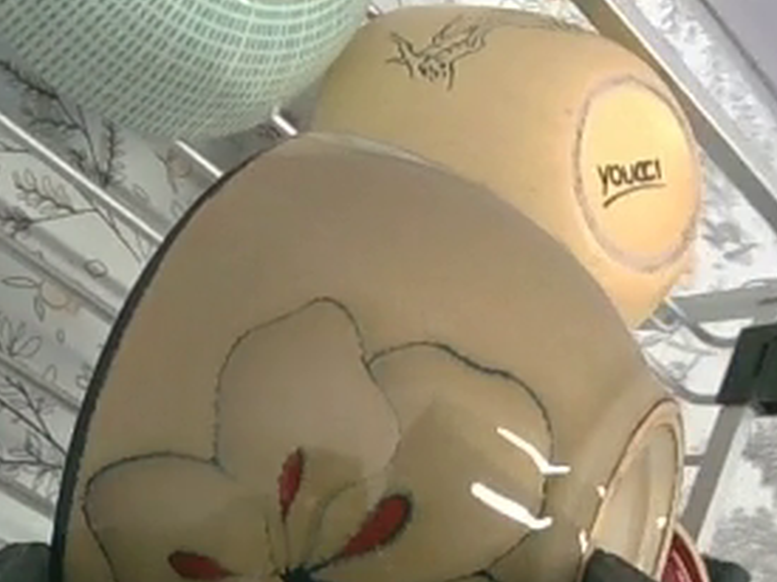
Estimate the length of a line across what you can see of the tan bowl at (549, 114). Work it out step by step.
True size: about 9.7 cm
Edges: (368, 24), (696, 229)
Size in pixels = sqrt((696 - 368)^2 + (229 - 24)^2) = 387 px
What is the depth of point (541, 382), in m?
0.14
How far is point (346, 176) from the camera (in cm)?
14.2
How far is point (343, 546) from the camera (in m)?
0.13
